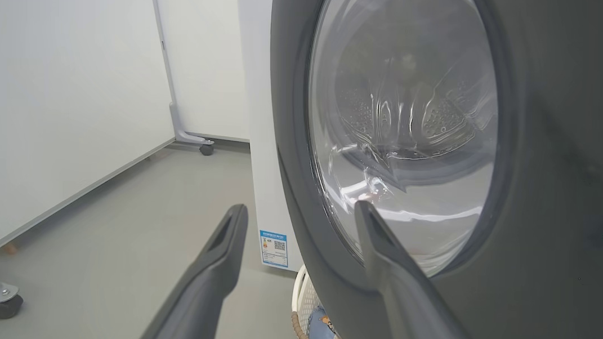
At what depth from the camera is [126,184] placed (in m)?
1.06

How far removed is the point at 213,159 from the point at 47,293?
2.502ft

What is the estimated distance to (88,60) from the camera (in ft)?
2.80

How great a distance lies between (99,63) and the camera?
894 mm

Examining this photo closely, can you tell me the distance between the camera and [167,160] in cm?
125.2

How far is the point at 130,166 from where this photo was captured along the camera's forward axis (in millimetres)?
1079

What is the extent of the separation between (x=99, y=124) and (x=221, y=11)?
59.4 centimetres

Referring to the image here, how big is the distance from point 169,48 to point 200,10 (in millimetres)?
221

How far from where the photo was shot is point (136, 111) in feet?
3.50

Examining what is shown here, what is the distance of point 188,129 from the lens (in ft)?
4.35

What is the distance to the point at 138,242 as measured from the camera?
78.6cm

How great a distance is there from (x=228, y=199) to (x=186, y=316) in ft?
3.16

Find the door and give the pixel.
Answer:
(554, 132)

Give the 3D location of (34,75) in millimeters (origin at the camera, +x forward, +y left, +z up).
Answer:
(714, 725, 258)

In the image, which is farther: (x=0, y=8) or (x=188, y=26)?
(x=188, y=26)

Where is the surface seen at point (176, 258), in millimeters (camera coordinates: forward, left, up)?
(741, 343, -243)

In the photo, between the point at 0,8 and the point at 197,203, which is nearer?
the point at 0,8

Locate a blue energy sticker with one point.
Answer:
[273,249]
